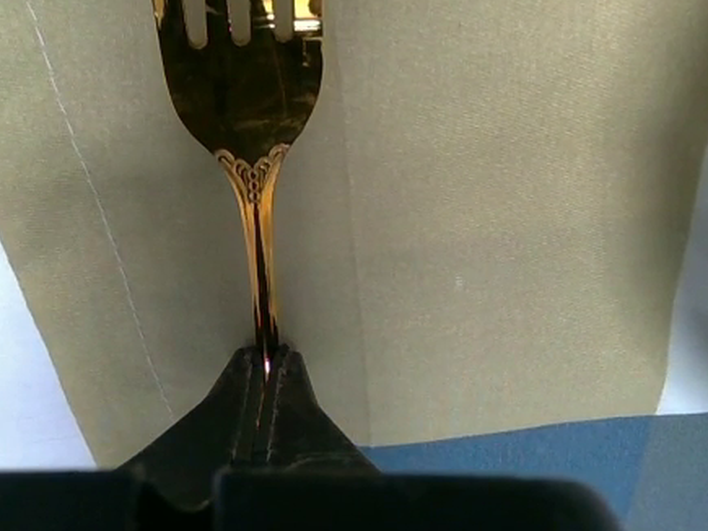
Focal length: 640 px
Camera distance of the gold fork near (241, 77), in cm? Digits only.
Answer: 10.6
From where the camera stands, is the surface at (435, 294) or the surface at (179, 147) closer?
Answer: surface at (179, 147)
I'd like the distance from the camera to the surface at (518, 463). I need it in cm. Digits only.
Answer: 17.9
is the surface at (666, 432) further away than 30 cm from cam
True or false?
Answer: false
